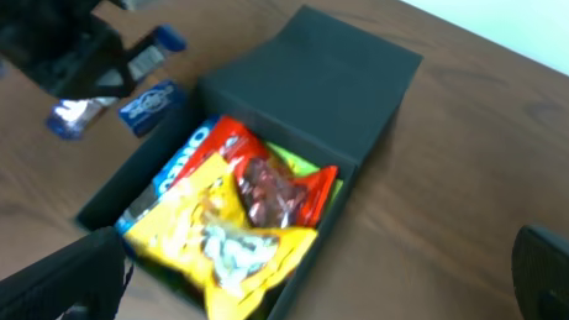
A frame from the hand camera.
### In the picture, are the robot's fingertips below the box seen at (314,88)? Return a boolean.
True.

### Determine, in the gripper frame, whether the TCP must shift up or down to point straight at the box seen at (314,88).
Down.

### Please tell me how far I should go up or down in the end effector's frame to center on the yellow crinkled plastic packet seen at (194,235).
0.177 meters down.

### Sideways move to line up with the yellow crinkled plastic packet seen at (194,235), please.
0.107 meters left.

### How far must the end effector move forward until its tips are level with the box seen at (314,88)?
0.390 meters.

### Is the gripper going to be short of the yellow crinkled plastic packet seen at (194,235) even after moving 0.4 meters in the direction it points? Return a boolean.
False

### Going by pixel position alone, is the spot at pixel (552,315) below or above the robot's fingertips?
Below.

